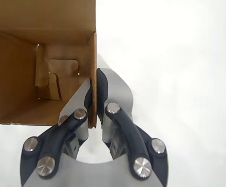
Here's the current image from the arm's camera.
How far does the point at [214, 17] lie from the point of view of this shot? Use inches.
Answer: 7.4 inches
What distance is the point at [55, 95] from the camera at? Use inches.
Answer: 7.6 inches
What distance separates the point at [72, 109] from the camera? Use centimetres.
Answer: 8.9 centimetres
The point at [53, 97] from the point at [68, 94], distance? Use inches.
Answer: 1.0 inches
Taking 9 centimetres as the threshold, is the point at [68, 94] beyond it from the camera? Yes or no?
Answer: yes
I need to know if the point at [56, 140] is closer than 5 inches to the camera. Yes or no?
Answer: yes
